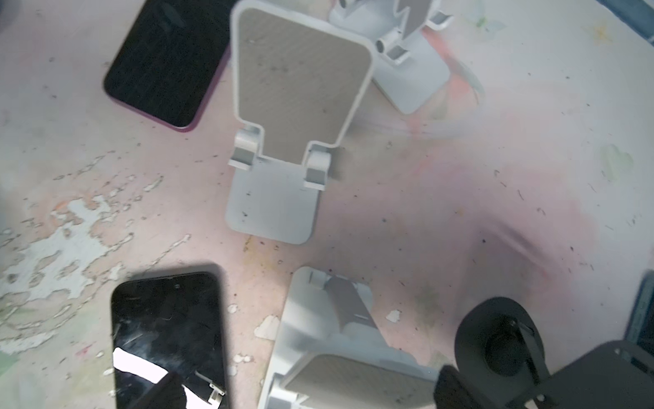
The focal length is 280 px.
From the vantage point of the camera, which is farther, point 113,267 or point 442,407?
point 113,267

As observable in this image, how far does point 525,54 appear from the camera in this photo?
0.319 meters

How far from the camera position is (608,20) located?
358 mm

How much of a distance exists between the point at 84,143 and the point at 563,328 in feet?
1.407

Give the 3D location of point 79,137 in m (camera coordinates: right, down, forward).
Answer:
(-0.184, -0.046, 0.198)

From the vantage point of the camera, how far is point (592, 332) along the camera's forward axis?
279 millimetres

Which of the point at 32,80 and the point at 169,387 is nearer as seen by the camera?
the point at 169,387

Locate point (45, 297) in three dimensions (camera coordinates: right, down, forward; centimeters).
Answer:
(-19.3, 5.9, 17.5)

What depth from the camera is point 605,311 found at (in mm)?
287

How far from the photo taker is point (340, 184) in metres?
0.242

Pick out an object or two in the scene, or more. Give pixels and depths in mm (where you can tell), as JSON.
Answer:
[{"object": "black stand", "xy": [506, 350], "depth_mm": 247}, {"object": "white phone stand", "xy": [332, 372]}, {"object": "black phone", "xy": [167, 350], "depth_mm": 186}]

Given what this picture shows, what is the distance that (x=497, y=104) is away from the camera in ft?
0.978

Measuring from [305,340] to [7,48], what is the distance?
0.298m

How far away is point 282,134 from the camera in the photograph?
0.177m

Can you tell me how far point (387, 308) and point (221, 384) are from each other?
0.138 metres

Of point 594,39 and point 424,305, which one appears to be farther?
point 594,39

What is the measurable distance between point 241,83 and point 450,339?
0.241 metres

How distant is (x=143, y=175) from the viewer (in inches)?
8.06
